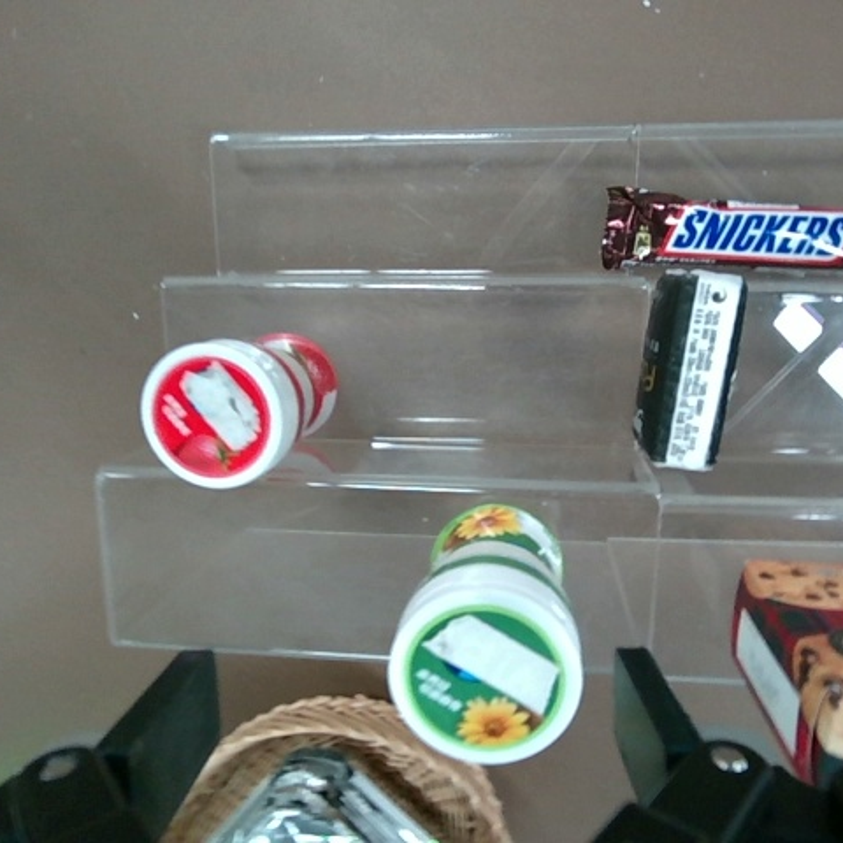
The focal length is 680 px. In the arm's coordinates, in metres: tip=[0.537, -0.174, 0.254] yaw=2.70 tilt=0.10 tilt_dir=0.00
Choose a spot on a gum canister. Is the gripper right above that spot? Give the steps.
Gum canister: pixel (485, 654)
Where the gripper would land: (440, 585)
Gap right in the picture ≈ 0.013 m
Gap up in the picture ≈ -0.017 m
Picture right, in the arm's axes = (cos(yaw), sin(yaw)) = (cos(2.70), sin(2.70)) = (-0.904, 0.427)
Picture up, in the arm's axes = (-sin(yaw), cos(yaw)) = (-0.427, -0.904)
Move = gap right × picture right + gap up × picture up = 0.013 × (-0.904, 0.427) + (-0.017) × (-0.427, -0.904) = (-0.004, 0.021) m
Target = tip + move = (0.537, -0.174) + (-0.004, 0.021) = (0.533, -0.153) m
Distance to move = √((-0.004)² + 0.021²) = 0.021 m
Lined up (within 0.02 m)? 0.021 ≥ 0.02, so no
